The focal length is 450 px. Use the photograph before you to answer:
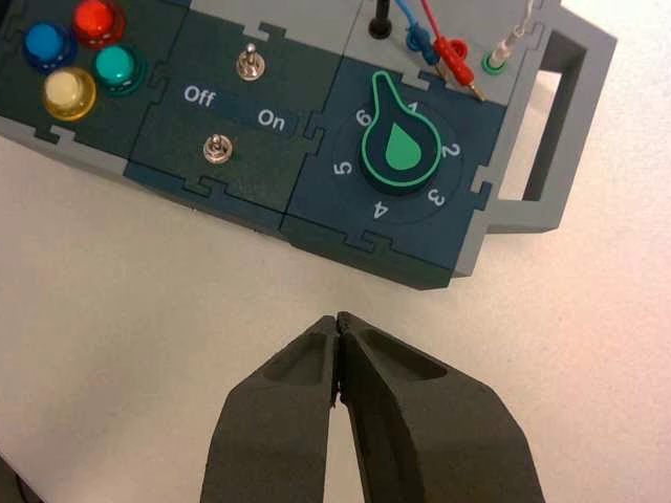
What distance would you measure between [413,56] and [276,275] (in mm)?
173

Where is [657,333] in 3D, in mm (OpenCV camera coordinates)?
(229, 59, 329)

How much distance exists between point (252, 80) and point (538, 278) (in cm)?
24.1

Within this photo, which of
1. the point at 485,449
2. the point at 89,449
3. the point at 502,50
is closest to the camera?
the point at 485,449

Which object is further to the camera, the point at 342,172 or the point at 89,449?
the point at 89,449

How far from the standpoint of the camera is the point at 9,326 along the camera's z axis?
32.7 centimetres

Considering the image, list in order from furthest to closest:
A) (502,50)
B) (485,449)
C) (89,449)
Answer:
(89,449) → (502,50) → (485,449)

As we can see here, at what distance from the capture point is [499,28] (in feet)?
0.850

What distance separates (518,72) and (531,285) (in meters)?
0.151

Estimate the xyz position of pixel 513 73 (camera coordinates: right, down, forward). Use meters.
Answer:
(0.100, -0.100, 0.257)

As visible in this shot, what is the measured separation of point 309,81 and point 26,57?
0.170 m

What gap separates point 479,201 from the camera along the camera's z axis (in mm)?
250

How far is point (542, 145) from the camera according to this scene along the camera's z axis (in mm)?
266

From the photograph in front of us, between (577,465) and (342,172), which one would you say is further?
(577,465)

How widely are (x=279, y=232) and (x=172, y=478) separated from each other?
21.1cm

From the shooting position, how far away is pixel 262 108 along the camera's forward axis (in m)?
0.255

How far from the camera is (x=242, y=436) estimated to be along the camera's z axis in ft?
0.229

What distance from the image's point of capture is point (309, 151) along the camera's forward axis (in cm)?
25.3

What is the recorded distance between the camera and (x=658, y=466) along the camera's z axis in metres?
0.321

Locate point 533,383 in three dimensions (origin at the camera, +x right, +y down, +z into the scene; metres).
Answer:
(0.141, 0.094, 0.326)

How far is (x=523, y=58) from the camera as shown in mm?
258

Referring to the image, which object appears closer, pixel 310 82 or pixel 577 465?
pixel 310 82

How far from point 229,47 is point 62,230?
196 millimetres
